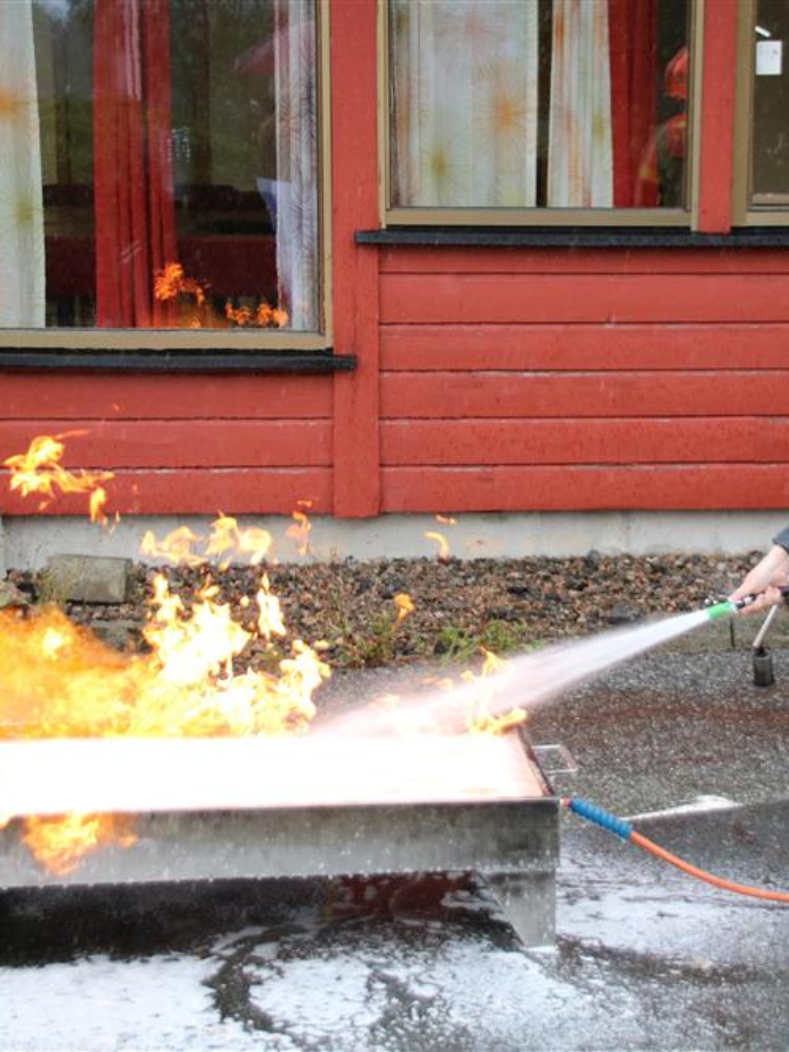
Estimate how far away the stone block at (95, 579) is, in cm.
668.4
